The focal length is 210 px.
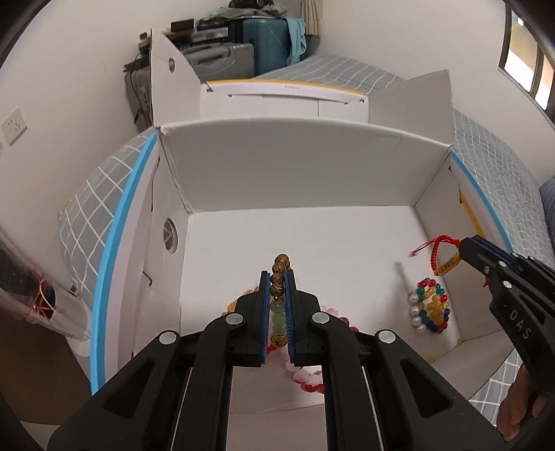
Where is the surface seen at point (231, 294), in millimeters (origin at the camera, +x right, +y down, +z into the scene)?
(-45, 65, 200)

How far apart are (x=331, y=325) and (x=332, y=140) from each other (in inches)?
6.68

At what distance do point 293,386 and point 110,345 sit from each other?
0.156 metres

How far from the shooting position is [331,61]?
78.6 centimetres

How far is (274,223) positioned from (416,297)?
191 millimetres

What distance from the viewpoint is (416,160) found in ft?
0.689

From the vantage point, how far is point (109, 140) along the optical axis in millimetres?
561

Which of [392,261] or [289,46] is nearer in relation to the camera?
[392,261]

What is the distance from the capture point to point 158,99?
148 mm

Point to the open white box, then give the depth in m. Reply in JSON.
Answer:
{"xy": [295, 180], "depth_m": 0.227}

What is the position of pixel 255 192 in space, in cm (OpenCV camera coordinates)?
(-2.3, -4.0, 23.5)

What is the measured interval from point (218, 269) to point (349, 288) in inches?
5.47

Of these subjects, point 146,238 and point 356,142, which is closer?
point 146,238

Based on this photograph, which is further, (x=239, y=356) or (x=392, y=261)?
(x=392, y=261)

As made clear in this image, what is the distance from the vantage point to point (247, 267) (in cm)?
21.8

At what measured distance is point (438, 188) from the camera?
0.743 feet

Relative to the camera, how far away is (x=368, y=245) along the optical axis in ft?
0.794

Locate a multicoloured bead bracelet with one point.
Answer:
(428, 305)

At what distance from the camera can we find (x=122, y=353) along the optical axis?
0.079 metres

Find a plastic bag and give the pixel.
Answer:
(31, 295)
